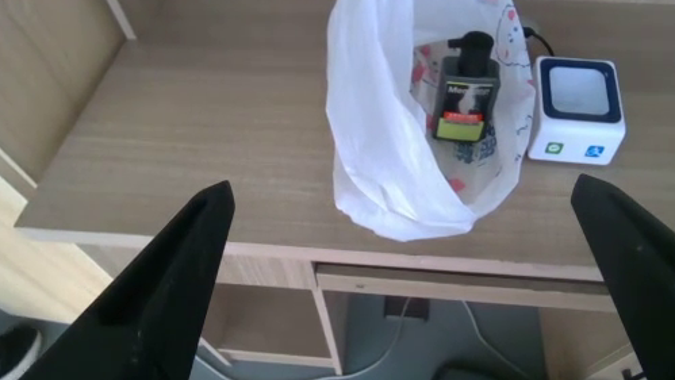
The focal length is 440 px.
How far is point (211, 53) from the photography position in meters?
0.662

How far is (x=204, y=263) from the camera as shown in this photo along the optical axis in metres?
0.108

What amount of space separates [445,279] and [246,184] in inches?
10.16

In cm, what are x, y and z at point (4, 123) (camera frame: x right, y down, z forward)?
(-37.6, -7.4, 52.8)

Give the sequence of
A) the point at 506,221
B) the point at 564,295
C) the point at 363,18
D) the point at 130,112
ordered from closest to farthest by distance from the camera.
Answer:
the point at 363,18, the point at 506,221, the point at 564,295, the point at 130,112

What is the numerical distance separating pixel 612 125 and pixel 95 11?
666 millimetres

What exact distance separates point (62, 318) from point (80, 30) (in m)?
0.754

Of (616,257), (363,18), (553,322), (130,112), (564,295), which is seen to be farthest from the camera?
(553,322)

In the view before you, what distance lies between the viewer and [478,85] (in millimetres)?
471

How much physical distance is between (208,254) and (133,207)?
17.16 inches

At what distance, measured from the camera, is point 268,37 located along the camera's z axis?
0.684 metres

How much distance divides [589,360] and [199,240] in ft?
3.122

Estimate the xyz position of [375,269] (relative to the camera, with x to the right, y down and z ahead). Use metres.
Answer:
(0.045, 0.099, 0.547)

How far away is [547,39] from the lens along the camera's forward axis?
26.07 inches

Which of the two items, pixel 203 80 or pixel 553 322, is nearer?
pixel 203 80

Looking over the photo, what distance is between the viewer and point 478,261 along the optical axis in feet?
1.480

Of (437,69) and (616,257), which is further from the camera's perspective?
(437,69)

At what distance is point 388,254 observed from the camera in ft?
1.504

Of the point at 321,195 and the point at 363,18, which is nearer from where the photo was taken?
the point at 363,18

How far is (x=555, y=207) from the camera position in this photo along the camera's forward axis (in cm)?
48.6

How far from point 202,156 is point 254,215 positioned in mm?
113

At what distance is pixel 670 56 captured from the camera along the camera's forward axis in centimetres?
63.3

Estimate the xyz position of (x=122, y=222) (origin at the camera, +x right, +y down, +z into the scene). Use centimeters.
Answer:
(-23.1, 3.6, 49.1)
